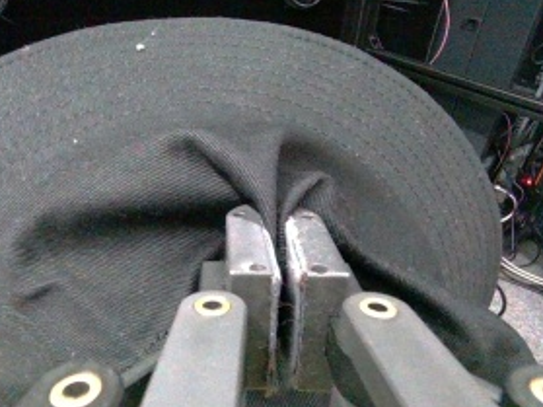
[INFO] the spot at pixel [512, 256] depth from viewpoint (meters): 1.69
[INFO] depth of the spot at pixel [392, 333] (meters): 0.07
[INFO] distance camera to the spot at pixel [481, 61] (meters): 1.20
[INFO] distant one of the spot at pixel [189, 2], the spot at pixel [366, 0]: spot at pixel [366, 0]
[INFO] the spot at pixel [512, 256] ↔ the spot at pixel [481, 61] distance (meters): 0.84
[INFO] 3D distance between the spot at pixel [452, 102] and the spot at pixel [366, 0] (meters): 0.39
